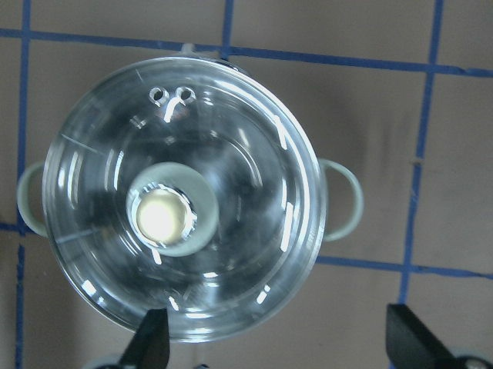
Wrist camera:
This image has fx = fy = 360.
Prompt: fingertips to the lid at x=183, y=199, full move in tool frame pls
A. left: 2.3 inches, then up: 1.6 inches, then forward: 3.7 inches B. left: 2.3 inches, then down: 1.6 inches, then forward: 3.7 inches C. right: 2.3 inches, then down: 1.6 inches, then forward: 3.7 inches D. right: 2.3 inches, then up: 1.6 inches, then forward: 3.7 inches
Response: A

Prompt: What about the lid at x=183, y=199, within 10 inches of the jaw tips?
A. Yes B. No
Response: A

